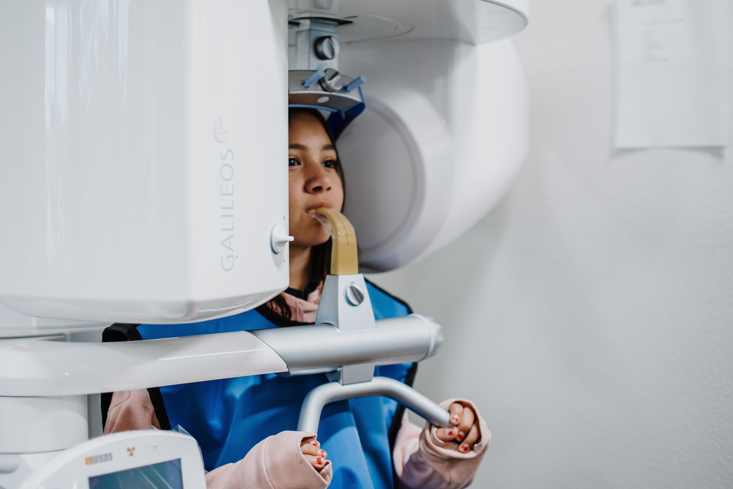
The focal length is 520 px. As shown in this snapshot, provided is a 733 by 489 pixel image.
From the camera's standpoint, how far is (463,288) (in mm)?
1245

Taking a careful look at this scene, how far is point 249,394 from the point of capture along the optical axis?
80 centimetres

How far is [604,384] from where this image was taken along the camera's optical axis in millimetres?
1060

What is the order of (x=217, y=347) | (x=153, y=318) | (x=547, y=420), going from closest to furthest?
1. (x=153, y=318)
2. (x=217, y=347)
3. (x=547, y=420)

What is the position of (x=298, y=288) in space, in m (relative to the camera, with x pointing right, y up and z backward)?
(-0.13, -0.08, -0.96)

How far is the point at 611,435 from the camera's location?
3.45 feet

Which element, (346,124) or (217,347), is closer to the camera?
(217,347)

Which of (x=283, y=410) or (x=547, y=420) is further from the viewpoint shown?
(x=547, y=420)

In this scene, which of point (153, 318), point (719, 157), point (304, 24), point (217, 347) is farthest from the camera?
point (719, 157)

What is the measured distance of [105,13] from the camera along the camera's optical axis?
47cm

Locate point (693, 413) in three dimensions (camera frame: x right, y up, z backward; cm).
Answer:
(61, -31, -97)

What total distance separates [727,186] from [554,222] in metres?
0.31

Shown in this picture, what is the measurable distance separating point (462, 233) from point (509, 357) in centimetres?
32

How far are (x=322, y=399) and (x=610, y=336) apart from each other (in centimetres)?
63

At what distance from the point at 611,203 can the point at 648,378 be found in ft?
1.15

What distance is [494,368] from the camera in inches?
47.2

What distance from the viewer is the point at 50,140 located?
50cm

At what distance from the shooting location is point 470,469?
90 centimetres

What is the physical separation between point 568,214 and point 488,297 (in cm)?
26

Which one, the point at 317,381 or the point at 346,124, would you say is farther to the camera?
the point at 346,124

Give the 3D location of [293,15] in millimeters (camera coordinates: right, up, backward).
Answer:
(-103, 323, -736)

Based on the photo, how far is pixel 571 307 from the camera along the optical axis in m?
1.09

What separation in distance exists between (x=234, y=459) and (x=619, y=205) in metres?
0.85
